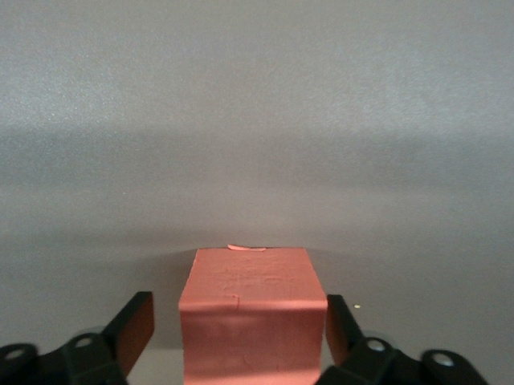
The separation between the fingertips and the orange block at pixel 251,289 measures 3.9 cm.
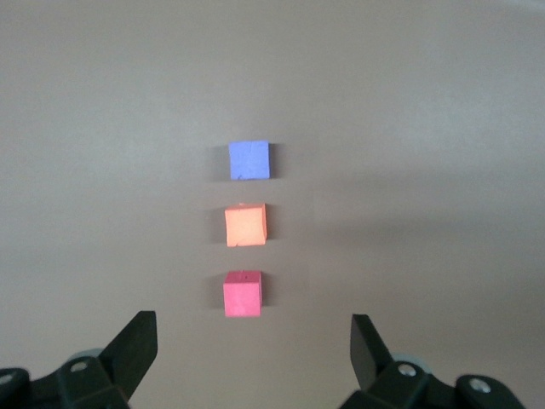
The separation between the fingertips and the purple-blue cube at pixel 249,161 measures 37.7 cm.
